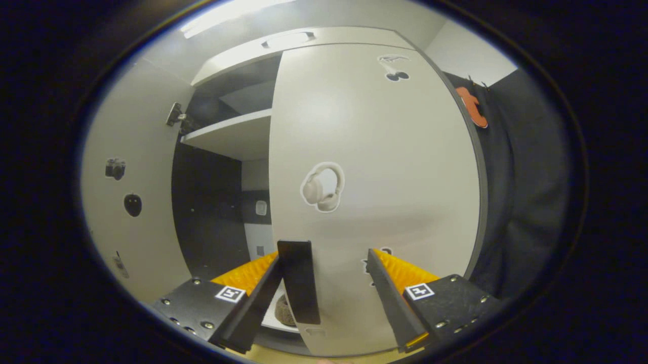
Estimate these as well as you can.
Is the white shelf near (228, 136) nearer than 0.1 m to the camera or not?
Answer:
No.
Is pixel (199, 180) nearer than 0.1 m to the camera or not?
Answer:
No.
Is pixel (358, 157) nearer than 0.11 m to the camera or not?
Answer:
No.
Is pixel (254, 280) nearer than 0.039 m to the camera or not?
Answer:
No.
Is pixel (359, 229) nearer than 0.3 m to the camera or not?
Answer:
Yes.
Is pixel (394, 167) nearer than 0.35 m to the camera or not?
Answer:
Yes.
